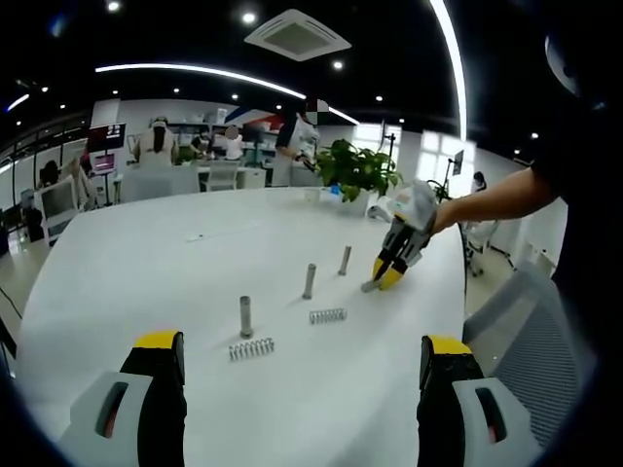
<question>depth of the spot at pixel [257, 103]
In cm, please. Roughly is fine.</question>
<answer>Roughly 459 cm.</answer>
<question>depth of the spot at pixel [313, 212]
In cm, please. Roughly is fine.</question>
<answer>Roughly 84 cm.</answer>
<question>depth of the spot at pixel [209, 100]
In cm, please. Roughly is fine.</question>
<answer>Roughly 388 cm.</answer>
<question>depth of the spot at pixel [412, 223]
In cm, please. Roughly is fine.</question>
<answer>Roughly 30 cm.</answer>
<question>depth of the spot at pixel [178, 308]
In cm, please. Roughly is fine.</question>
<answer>Roughly 24 cm.</answer>
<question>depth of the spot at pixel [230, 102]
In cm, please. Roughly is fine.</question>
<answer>Roughly 421 cm.</answer>
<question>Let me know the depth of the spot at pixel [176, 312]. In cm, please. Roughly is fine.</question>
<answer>Roughly 23 cm.</answer>
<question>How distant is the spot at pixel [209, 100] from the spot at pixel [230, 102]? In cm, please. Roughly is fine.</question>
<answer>Roughly 57 cm.</answer>
